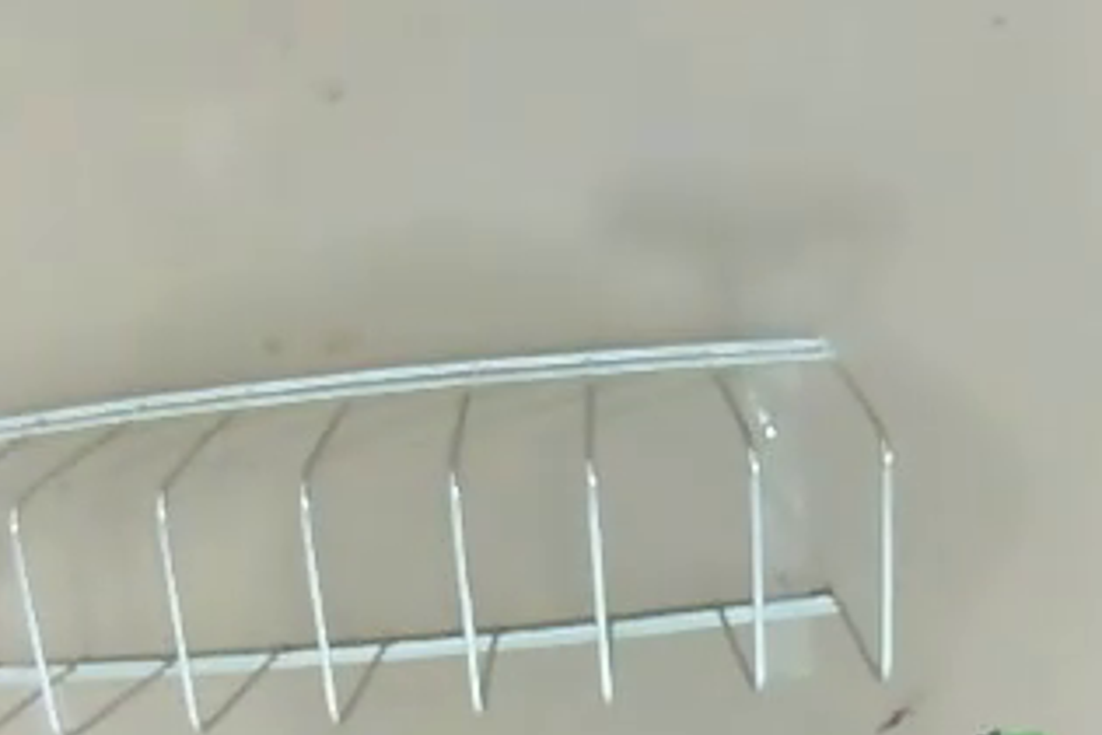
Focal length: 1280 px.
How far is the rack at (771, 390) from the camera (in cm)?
43.1
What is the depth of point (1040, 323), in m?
0.400
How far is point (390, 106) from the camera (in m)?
0.374
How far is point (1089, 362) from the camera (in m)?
0.404
